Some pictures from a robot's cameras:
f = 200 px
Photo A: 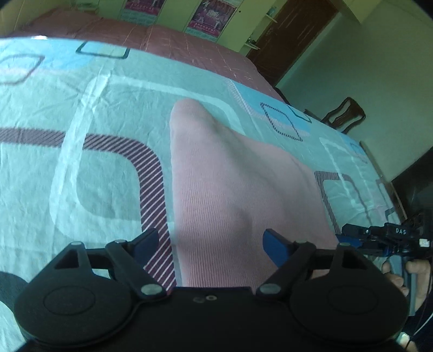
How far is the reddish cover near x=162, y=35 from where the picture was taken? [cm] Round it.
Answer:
about 108 cm
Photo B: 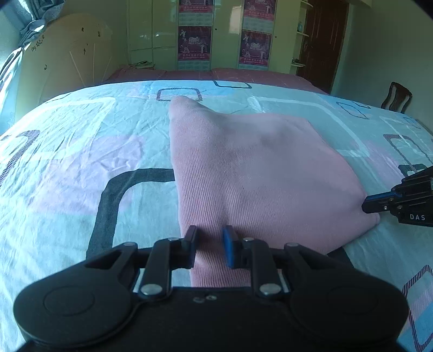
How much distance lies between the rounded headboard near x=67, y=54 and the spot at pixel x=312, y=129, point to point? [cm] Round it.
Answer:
about 124 cm
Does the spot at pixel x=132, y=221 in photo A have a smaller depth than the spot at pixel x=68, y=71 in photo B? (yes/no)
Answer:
yes
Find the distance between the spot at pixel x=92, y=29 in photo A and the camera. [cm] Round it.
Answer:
about 88 cm
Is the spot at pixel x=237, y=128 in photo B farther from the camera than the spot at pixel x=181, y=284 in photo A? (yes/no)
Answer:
yes
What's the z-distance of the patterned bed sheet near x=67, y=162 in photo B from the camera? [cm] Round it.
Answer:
about 24 cm
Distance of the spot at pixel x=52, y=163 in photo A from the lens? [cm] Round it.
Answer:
about 15 cm
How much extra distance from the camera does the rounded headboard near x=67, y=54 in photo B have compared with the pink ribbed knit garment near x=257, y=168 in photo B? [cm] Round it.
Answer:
about 53 cm
